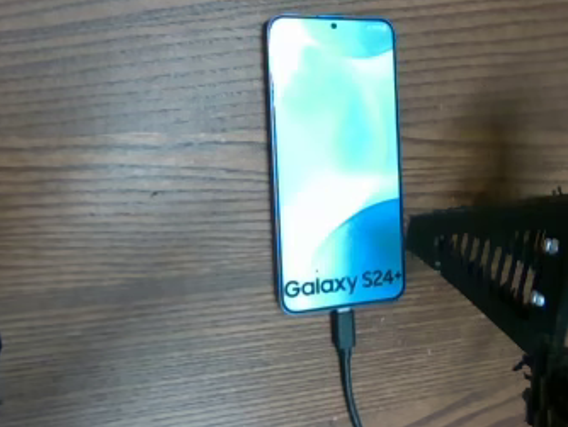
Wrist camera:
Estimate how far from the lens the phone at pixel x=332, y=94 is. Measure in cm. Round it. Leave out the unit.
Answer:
30
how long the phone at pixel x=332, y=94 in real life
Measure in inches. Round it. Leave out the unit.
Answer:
6
